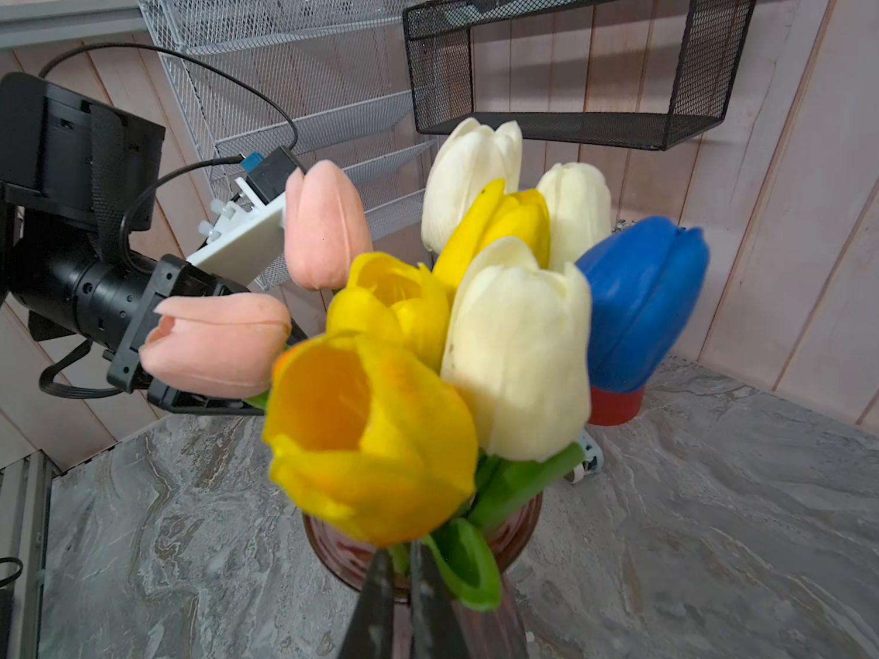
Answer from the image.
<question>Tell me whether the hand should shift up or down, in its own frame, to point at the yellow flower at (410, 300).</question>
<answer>Shift up.</answer>
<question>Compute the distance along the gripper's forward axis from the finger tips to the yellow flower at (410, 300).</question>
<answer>0.030 m ahead.</answer>
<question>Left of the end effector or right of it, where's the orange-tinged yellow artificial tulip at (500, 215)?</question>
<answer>The orange-tinged yellow artificial tulip at (500, 215)? right.</answer>
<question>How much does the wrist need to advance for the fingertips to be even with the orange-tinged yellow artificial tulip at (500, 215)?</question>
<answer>It's 0.049 m.</answer>
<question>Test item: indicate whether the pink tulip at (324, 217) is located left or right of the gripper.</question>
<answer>Left for the pink tulip at (324, 217).</answer>
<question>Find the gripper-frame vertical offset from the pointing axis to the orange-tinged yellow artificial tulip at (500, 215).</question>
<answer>You'd move 0.070 m up.</answer>
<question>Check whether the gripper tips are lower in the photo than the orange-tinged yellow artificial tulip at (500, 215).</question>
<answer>Yes.</answer>
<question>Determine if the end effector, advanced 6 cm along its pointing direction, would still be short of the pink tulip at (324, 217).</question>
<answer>Yes.</answer>
